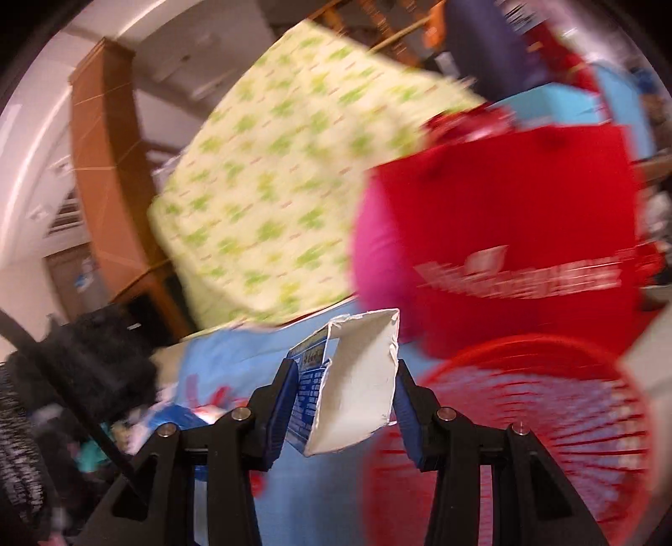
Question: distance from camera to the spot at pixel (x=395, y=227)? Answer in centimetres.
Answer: Roughly 32.2 cm from the viewpoint.

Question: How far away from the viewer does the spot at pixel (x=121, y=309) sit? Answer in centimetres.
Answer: Estimated at 101.5 cm.

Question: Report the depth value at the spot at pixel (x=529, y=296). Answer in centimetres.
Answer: Maybe 21.5 cm.

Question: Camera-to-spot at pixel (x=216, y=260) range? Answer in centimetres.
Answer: It's about 106.6 cm away.

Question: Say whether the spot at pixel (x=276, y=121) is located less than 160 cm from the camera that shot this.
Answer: yes

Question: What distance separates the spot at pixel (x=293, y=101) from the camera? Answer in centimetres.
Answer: Roughly 91.5 cm from the viewpoint.

